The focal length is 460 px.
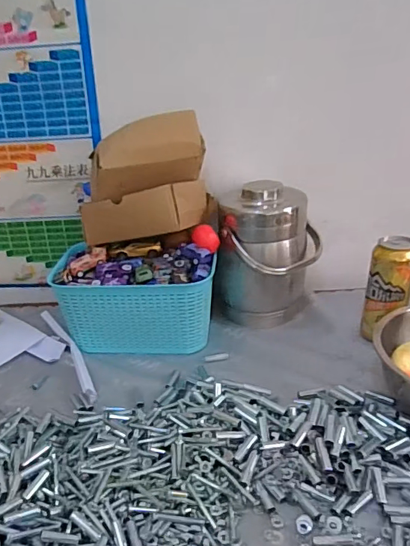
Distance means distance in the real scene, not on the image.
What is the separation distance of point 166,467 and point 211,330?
33.7cm

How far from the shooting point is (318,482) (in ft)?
1.71

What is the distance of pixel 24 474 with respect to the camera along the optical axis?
0.51m

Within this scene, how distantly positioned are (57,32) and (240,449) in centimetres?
71.3

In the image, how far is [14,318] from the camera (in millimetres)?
890

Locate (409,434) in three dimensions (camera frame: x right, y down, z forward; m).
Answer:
(0.252, 0.203, 0.584)

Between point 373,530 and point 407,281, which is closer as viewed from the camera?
point 373,530

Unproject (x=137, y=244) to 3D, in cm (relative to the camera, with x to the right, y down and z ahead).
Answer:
(-11.9, -4.8, 81.3)

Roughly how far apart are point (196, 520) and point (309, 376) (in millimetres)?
302

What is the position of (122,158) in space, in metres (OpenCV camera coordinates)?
(-0.129, -0.172, 0.726)

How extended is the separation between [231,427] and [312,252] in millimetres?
385

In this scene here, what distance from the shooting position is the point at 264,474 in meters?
0.53

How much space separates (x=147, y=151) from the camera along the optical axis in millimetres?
739

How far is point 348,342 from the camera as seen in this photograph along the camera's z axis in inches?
31.28

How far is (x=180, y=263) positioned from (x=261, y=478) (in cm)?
35.9

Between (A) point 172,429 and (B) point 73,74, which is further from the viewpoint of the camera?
(B) point 73,74

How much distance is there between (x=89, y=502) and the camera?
0.48m

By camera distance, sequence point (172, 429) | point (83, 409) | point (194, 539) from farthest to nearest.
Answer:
point (83, 409), point (172, 429), point (194, 539)

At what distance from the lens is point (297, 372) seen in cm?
71.3

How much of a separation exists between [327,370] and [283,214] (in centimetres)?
26.5

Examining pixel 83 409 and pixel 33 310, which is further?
pixel 33 310

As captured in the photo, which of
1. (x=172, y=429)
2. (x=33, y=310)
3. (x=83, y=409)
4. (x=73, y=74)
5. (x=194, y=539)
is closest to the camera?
(x=194, y=539)

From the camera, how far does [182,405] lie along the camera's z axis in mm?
624
